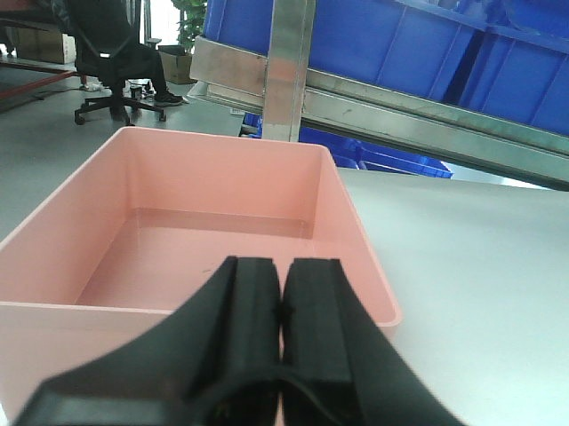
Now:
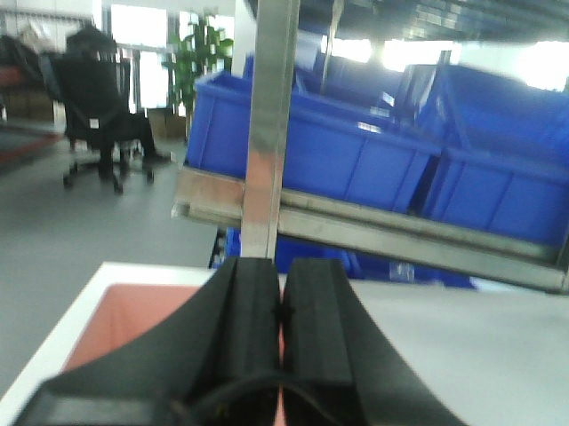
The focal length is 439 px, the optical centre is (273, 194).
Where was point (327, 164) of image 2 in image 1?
[359, 38]
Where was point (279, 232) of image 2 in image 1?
[303, 117]
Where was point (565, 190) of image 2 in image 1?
out of view
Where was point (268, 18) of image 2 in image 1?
out of view
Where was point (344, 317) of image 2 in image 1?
on the gripper
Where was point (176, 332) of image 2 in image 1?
on the gripper
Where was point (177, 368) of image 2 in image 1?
on the gripper
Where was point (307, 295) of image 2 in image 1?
on the gripper
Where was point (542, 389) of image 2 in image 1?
out of view
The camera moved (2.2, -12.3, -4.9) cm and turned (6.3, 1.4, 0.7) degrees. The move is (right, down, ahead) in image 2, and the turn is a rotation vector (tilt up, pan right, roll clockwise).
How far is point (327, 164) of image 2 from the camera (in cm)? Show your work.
Match in image 1: (359, 38)
Lens distortion: small
With the camera's turn undone = (359, 38) rotated by (-6.3, -1.4, -0.7) degrees = (344, 90)
Shift in y = 90 − 164 = -74 px
Pixels from centre = 90 − 194 = -104 px
Depth = (focal length × move down − pixels from centre × move ahead) / shift = (439 × (-12.3) − (-104) × (-4.9)) / (-74) = (-5399.7 − 509.6) / (-74) = -5909.3 / (-74) = 79.9 cm
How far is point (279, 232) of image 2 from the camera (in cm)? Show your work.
Match in image 1: (303, 117)
Lens distortion: small
With the camera's turn undone = (303, 117) rotated by (-6.3, -1.4, -0.7) degrees = (291, 166)
Shift in y = 166 − 232 = -66 px
Pixels from centre = 166 − 194 = -28 px
Depth = (focal length × move down − pixels from centre × move ahead) / shift = (439 × (-12.3) − (-28) × (-4.9)) / (-66) = (-5399.7 − 137.2) / (-66) = -5536.9 / (-66) = 83.9 cm
